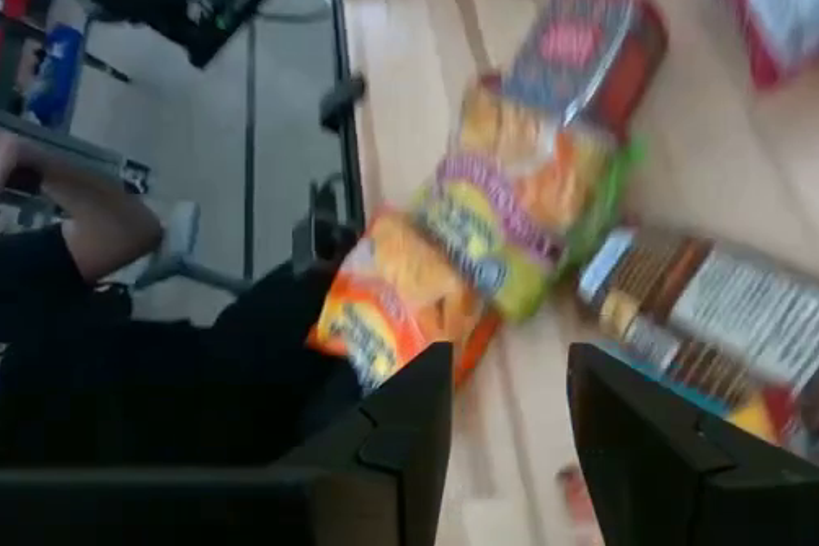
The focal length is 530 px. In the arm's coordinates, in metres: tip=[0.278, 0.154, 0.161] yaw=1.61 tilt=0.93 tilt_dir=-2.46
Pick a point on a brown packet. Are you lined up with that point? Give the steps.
Brown packet: pixel (772, 328)
Where the gripper would land if lowered straight down: (725, 415)
Gap right in the image ≈ 0.025 m
Gap up in the image ≈ 0.036 m
Image right, in the arm's axes = (cos(yaw), sin(yaw)) = (cos(1.61), sin(1.61)) = (-0.039, 0.999)
Image up, in the arm's axes = (-sin(yaw), cos(yaw)) = (-0.999, -0.039)
Move = gap right · image right + gap up · image up = 0.025 · (-0.039, 0.999) + 0.036 · (-0.999, -0.039) = (-0.037, 0.024) m
Goal = tip + move = (0.278, 0.154) + (-0.037, 0.024) = (0.241, 0.178) m
Length of the move = √((-0.037)² + 0.024²) = 0.044 m
Lined up (within 0.02 m)? 0.044 ≥ 0.02, so no
